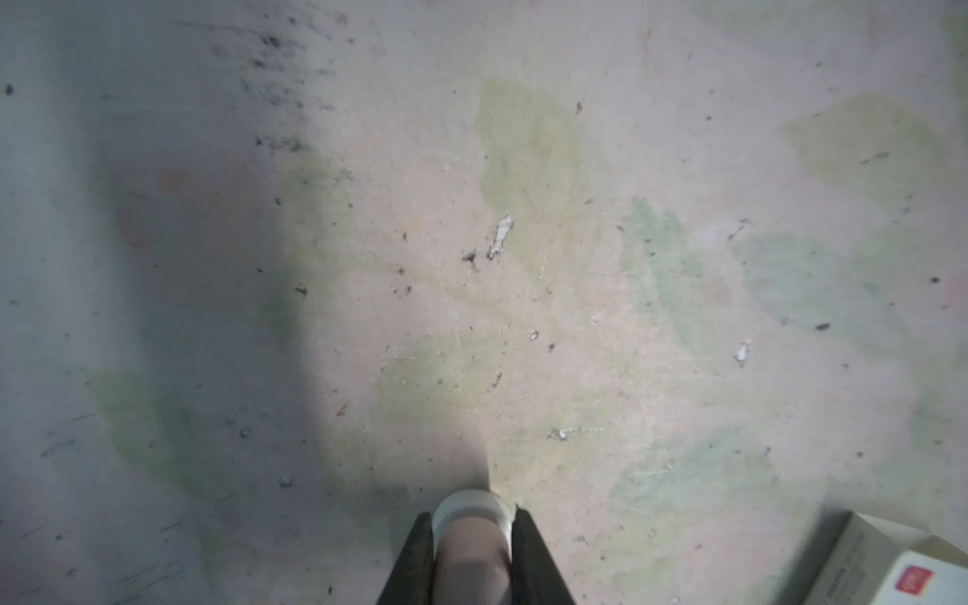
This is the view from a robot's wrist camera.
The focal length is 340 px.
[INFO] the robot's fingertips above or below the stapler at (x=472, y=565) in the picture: above
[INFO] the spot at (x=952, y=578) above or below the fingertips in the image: below
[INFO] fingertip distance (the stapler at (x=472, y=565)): 2.2 cm
